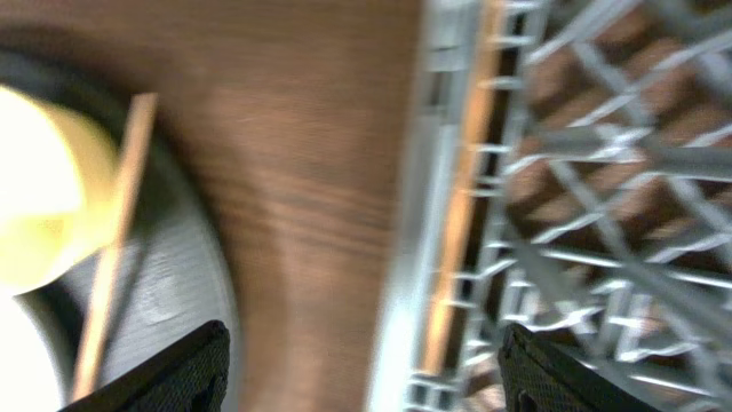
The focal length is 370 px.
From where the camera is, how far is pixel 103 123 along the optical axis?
24.2 cm

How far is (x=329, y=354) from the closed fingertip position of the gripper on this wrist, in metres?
0.160

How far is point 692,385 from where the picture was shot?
183 mm

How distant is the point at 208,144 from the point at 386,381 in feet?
0.602

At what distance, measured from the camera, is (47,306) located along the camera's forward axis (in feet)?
0.913

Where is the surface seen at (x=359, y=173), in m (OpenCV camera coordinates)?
(-0.002, -0.018, 0.219)

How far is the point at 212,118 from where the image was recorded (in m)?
0.234

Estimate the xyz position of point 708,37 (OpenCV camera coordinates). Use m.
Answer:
(0.147, -0.071, 0.157)

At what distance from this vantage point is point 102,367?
27.9 cm

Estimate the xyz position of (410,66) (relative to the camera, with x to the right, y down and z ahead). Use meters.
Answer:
(0.026, -0.076, 0.204)

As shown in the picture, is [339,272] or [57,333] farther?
[57,333]

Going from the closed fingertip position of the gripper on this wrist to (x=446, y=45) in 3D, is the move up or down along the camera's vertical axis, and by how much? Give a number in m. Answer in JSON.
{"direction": "up", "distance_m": 0.081}

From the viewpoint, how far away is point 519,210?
0.194 meters

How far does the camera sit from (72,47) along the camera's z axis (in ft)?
0.812

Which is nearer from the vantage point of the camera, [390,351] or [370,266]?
[390,351]

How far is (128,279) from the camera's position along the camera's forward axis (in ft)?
0.858

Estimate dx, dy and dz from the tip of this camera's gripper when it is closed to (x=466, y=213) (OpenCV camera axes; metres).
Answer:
(0.054, -0.030, 0.099)

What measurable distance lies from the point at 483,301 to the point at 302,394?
14.0cm

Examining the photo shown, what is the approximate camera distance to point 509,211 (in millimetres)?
194

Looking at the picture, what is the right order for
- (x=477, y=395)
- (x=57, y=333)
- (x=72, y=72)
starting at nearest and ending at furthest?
(x=477, y=395), (x=72, y=72), (x=57, y=333)

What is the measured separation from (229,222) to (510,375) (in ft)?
0.651

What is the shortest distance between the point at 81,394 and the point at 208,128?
225 mm

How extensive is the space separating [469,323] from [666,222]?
108mm

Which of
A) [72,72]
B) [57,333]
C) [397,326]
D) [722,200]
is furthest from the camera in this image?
[57,333]

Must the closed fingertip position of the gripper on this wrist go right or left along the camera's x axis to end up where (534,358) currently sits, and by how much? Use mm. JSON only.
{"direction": "right", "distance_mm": 36}

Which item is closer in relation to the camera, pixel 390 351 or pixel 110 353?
pixel 390 351

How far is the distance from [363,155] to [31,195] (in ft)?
0.786
